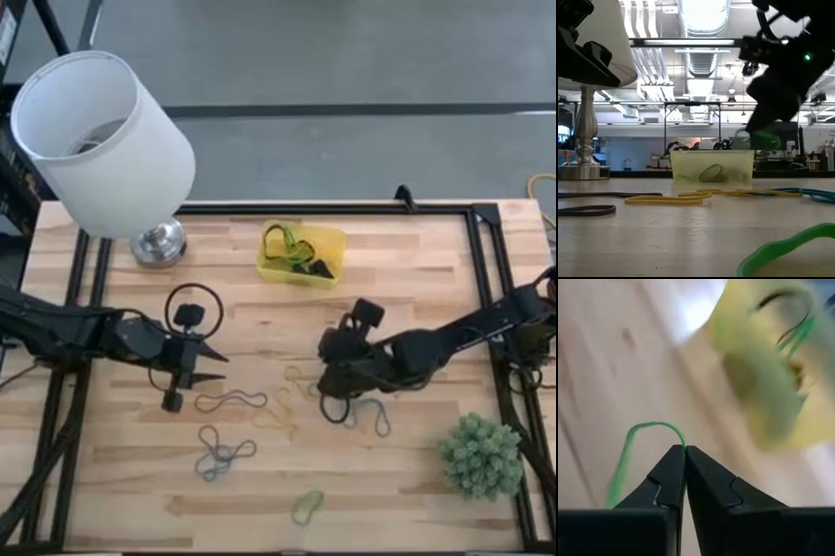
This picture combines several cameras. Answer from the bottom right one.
The range offset of the point at 637,290 beyond the point at 654,392 is 4 centimetres.
How much farther the point at 816,415 is than the point at 562,417 from the camera: 15 centimetres.
From the look of it, the point at 615,483 is 17 centimetres from the camera.
The distance from the camera to the point at 704,477 is 8 centimetres.
The z-distance from the camera to the point at 762,444 is 25 centimetres.
Going straight from the point at 762,444 to the point at 704,477 covers 19 centimetres.
